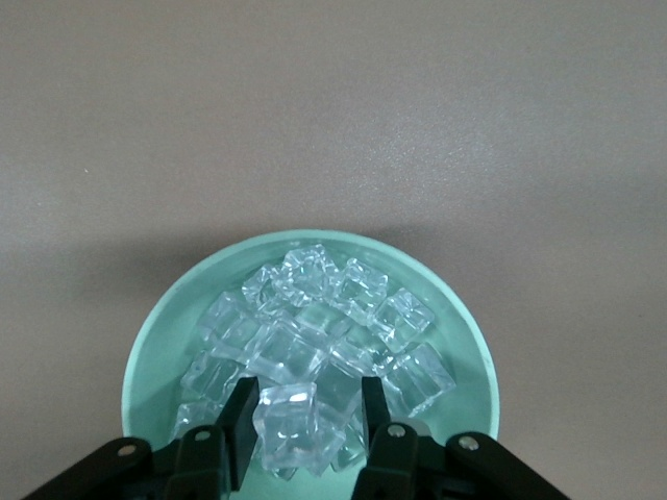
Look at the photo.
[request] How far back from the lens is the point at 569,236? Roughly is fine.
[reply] 7 in
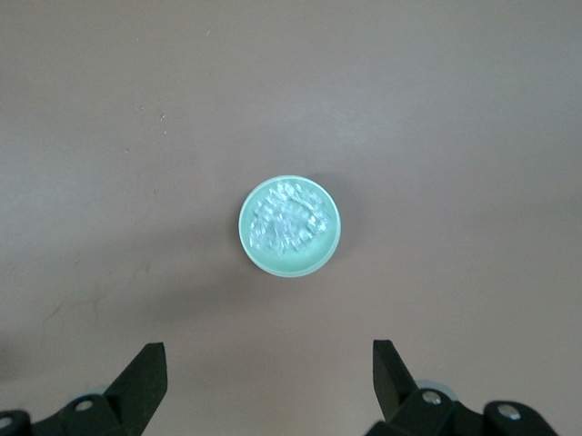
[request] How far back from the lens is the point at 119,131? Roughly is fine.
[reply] 19 in
